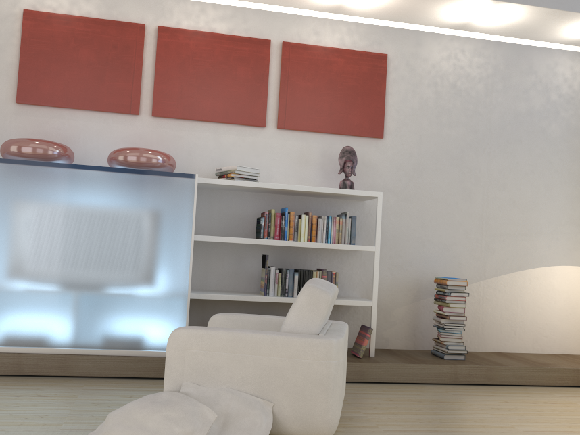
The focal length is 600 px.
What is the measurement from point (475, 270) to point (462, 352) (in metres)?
0.93

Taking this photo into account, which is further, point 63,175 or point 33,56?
point 33,56

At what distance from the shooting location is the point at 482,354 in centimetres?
557

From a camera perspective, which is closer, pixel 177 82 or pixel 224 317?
pixel 224 317

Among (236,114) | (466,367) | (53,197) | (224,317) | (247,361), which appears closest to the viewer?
(247,361)

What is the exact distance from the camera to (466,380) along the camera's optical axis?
195 inches

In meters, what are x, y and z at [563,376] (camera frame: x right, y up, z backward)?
(2.31, -1.34, -5.13)

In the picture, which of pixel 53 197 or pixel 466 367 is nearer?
pixel 53 197

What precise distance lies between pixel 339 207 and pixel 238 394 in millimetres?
2765

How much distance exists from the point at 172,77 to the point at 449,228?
2920 millimetres

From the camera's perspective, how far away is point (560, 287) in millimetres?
5963

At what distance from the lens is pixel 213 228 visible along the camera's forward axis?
527cm

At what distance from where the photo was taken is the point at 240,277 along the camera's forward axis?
5.30 meters

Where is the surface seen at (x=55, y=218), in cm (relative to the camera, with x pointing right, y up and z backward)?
(-172, 0, -435)

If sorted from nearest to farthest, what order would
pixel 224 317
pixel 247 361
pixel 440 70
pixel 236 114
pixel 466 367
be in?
1. pixel 247 361
2. pixel 224 317
3. pixel 466 367
4. pixel 236 114
5. pixel 440 70

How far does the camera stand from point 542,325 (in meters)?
5.90

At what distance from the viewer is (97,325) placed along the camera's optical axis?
438 centimetres

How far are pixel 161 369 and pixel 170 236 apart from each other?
0.99 m

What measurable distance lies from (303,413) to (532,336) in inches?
144

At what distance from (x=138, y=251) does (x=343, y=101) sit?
2.35 metres

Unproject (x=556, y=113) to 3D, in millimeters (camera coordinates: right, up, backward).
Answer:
(2648, 1027, -6042)

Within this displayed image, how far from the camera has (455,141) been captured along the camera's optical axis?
19.0 feet

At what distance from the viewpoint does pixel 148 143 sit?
5.18m
